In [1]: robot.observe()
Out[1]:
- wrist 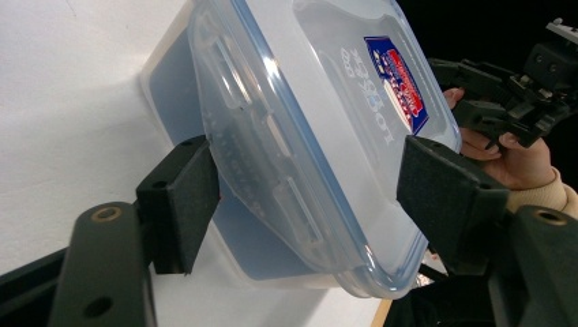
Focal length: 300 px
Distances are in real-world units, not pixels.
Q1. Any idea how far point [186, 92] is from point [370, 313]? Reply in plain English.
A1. Straight line: 17.0 centimetres.

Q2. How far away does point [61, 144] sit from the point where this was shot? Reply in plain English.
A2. It's 9.8 centimetres away.

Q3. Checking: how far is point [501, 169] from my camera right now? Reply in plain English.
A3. I'd say 32.4 centimetres.

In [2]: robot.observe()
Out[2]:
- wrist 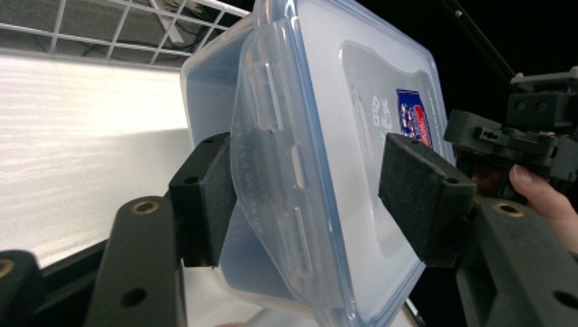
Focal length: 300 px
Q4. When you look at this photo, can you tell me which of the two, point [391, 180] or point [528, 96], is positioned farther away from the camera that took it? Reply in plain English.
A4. My answer is point [528, 96].

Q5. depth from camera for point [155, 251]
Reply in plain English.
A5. Point [155, 251] sits about 5.8 centimetres away.

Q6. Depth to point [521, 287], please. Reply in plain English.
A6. Roughly 4.8 centimetres from the viewpoint.

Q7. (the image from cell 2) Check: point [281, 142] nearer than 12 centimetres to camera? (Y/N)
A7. Y

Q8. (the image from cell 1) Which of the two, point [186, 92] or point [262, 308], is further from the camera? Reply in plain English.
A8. My answer is point [262, 308].

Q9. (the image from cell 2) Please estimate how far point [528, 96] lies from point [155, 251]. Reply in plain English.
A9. 32.8 centimetres

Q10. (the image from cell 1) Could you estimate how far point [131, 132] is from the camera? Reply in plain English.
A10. It's roughly 11.7 centimetres from the lens.

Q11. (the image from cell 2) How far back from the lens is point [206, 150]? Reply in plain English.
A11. 9.3 centimetres from the camera.

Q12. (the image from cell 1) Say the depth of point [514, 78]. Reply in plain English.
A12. About 29.6 centimetres from the camera.

